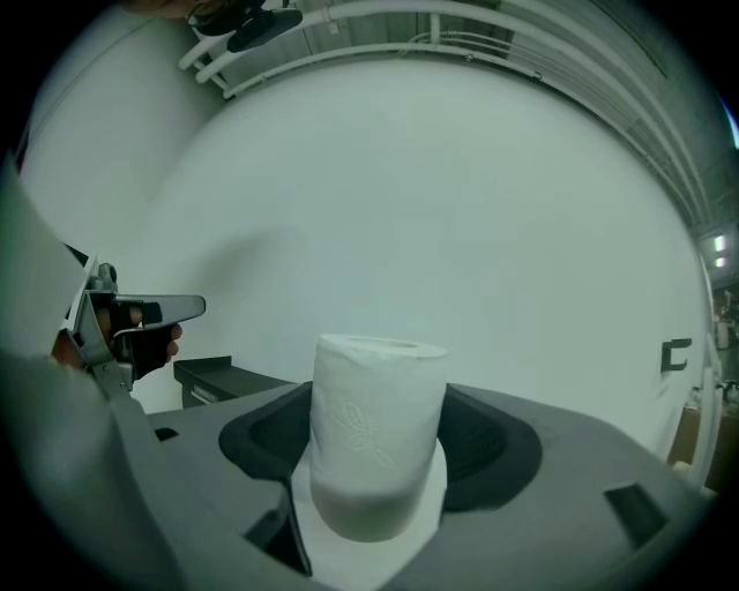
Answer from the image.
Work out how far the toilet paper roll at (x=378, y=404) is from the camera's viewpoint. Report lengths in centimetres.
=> 6.2 centimetres
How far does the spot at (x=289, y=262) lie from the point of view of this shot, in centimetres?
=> 24.8 centimetres
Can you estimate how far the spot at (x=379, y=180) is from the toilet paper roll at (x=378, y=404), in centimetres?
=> 31.0 centimetres
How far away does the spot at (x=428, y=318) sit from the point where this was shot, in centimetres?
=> 21.0 centimetres
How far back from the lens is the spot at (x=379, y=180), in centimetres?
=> 26.2 centimetres
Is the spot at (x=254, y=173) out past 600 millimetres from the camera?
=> No
